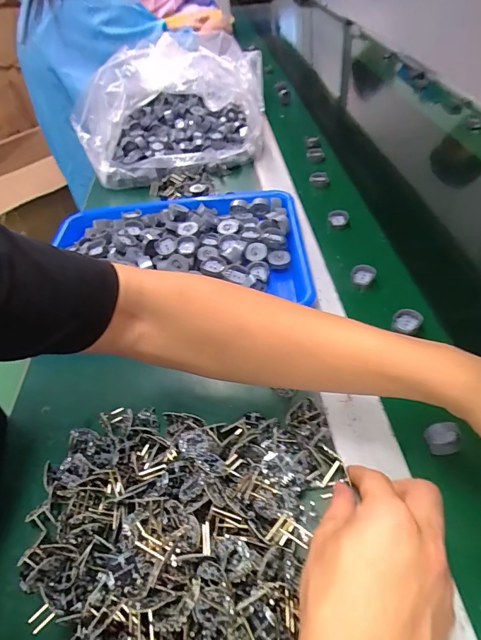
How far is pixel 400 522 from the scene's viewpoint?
211mm

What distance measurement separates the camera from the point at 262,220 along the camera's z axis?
51.5cm

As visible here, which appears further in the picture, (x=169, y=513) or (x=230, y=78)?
(x=230, y=78)

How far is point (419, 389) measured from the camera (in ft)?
0.832

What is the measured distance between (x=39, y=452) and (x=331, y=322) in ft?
0.899

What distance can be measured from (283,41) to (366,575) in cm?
248.0

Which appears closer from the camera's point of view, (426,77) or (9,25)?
(426,77)

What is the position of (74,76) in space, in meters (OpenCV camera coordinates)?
(-0.401, -0.590, 0.955)

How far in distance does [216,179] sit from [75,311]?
0.475m

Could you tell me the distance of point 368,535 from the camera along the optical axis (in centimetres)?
21.1

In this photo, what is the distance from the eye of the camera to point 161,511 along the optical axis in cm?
26.4

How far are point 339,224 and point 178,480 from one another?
1.350 ft

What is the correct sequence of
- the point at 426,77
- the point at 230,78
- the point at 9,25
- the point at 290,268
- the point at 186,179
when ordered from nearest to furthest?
the point at 290,268
the point at 186,179
the point at 230,78
the point at 426,77
the point at 9,25

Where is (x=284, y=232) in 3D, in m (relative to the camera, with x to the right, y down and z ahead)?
(0.054, -0.109, 0.490)

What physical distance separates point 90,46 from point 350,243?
84.0 centimetres

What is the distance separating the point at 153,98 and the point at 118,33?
299 millimetres

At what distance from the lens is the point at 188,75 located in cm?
77.3

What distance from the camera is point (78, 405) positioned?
1.238 ft

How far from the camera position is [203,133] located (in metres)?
0.723

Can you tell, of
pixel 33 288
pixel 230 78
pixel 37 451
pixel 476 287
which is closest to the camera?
pixel 33 288

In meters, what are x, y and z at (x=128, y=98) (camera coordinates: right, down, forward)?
(-0.212, -0.419, 0.746)

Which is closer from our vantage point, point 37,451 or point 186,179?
point 37,451

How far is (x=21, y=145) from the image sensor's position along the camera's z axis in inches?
77.22
